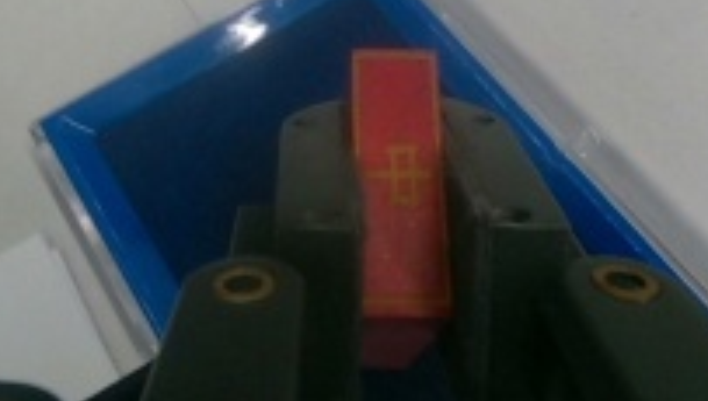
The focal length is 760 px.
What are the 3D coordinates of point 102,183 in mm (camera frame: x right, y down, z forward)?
(-49, -4, 147)

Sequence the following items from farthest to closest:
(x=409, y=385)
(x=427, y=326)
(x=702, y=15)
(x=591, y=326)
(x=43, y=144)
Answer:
(x=702, y=15), (x=43, y=144), (x=409, y=385), (x=427, y=326), (x=591, y=326)

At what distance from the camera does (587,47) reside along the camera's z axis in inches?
6.97

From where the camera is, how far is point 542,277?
7.8 centimetres

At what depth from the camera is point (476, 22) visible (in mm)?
180

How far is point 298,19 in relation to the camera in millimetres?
162

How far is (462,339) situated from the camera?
8.3 cm

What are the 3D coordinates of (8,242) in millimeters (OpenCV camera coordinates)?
(-74, 9, 160)

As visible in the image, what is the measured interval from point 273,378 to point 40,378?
105mm

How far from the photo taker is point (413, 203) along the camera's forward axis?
0.300ft

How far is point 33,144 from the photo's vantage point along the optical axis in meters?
0.169

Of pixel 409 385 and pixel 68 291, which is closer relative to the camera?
pixel 409 385

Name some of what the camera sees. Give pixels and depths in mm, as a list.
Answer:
- thin red card (395, 183): 92 mm

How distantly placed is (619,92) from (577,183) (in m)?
0.039

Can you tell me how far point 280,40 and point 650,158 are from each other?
0.084 metres

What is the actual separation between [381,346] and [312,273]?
0.069 ft

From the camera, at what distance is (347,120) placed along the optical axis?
104 mm
